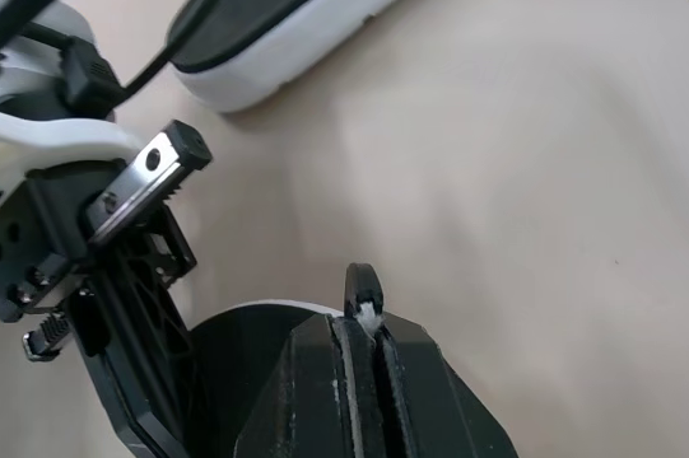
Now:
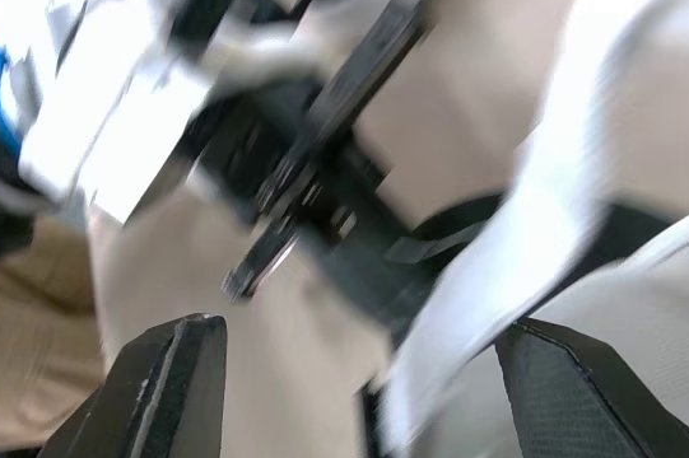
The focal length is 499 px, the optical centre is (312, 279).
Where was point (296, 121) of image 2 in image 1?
[60, 229]
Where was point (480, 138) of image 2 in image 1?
[299, 245]
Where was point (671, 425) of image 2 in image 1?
on the gripper
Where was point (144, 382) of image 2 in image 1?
on the gripper
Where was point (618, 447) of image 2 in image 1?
on the gripper
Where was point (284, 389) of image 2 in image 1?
out of view
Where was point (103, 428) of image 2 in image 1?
on the gripper
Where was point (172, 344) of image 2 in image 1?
on the gripper
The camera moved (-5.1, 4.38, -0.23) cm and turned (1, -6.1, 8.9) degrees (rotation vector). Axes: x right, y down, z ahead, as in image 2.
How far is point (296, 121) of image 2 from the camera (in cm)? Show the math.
Same point in image 1: (60, 229)
Lens distortion: small
With the camera's turn undone = (60, 229) rotated by (-1, 6.1, -8.9) degrees = (120, 274)
Shift in x = 120 − 296 = -176 px
Pixels from centre = 120 − 312 = -192 px
Depth = (focal length × move right − pixels from centre × move ahead) ÷ shift = (499 × (-5.1) − (-192) × (-0.23)) ÷ (-176) = (-2544.9 − 44.16) ÷ (-176) = -2589.06 ÷ (-176) = 14.7 cm
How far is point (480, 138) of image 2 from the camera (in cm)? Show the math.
Same point in image 1: (299, 245)
Lens distortion: small
With the camera's turn undone = (299, 245) rotated by (-1, 6.1, -8.9) degrees = (348, 252)
Shift in x = 348 − 480 = -132 px
Pixels from centre = 348 − 312 = 36 px
Depth = (focal length × move right − pixels from centre × move ahead) ÷ shift = (499 × (-5.1) − 36 × (-0.23)) ÷ (-132) = (-2544.9 − (-8.28)) ÷ (-132) = -2536.62 ÷ (-132) = 19.2 cm
